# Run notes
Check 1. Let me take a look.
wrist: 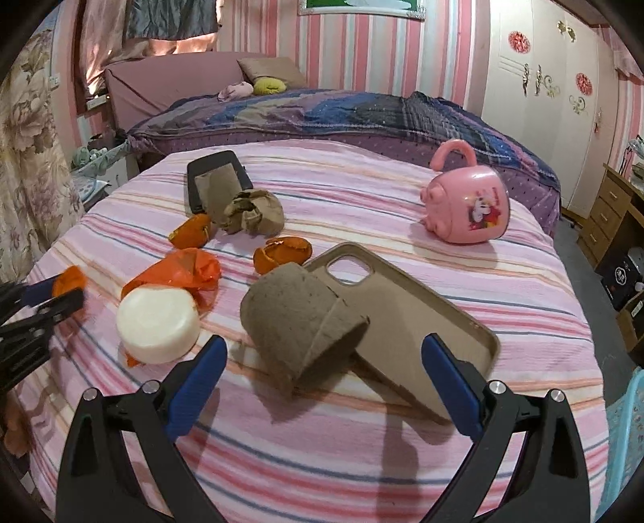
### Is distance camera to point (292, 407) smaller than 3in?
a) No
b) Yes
a

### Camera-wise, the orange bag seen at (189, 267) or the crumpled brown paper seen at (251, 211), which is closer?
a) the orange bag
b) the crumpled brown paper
a

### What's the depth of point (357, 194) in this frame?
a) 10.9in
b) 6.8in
a

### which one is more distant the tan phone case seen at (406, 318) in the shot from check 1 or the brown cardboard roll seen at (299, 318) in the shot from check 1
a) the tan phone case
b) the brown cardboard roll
a

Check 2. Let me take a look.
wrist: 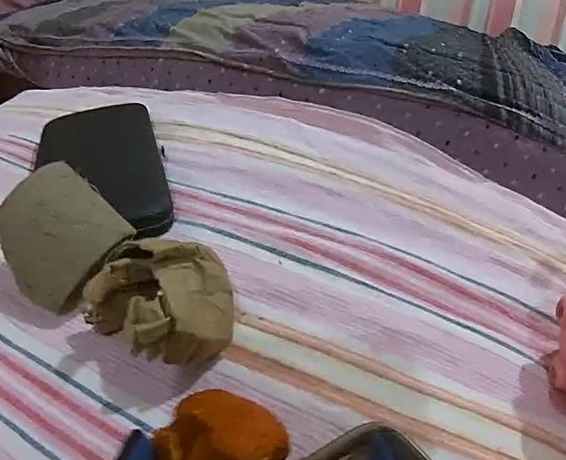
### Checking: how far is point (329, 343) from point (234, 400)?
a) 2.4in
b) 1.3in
a

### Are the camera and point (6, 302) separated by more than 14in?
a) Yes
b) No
b

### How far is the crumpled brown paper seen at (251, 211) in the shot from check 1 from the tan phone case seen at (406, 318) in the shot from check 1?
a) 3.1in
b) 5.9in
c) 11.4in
b

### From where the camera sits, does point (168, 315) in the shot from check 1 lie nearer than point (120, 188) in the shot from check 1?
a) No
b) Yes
b

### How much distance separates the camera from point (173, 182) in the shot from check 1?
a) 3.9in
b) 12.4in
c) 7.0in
b

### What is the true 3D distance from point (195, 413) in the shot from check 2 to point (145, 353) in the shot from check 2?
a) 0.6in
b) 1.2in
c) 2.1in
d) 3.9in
c

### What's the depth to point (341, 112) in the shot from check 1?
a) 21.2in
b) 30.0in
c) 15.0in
b

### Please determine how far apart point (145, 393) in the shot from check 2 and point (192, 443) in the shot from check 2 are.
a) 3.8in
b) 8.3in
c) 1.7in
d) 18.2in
c

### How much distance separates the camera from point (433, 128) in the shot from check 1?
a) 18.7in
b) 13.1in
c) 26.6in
c

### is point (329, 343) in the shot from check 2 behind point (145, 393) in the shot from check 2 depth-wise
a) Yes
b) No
a

